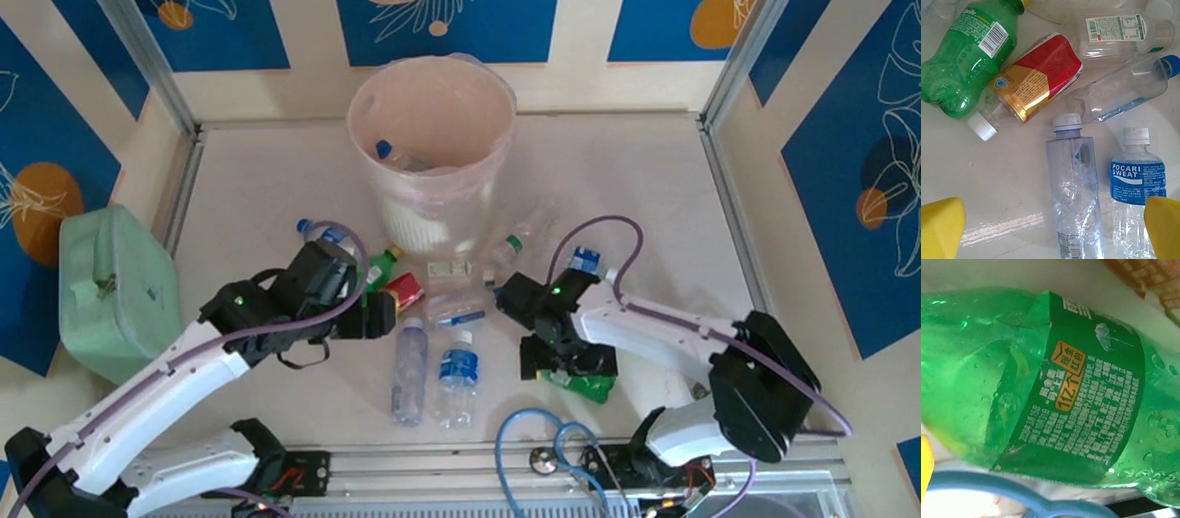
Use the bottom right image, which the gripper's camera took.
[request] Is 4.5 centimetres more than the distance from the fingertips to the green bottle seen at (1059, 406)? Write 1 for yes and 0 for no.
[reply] 1
